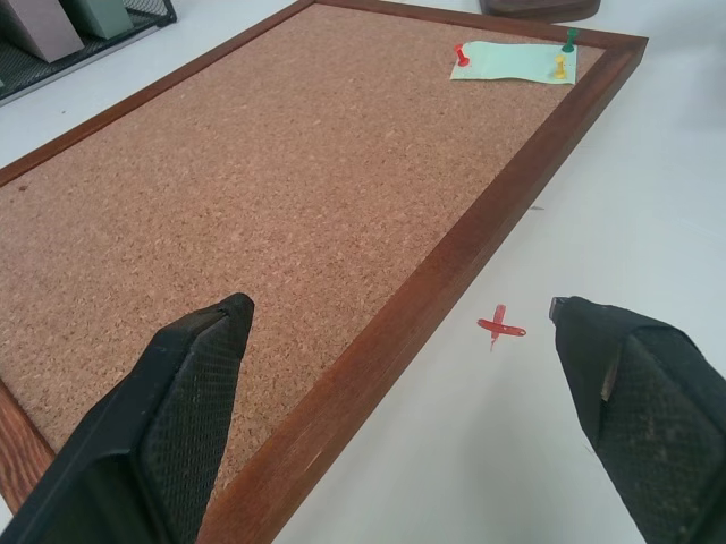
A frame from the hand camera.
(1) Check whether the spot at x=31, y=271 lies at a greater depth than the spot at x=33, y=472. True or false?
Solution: True
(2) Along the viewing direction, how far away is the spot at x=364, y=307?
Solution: Roughly 17.7 cm
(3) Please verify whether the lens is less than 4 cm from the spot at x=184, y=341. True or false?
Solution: False
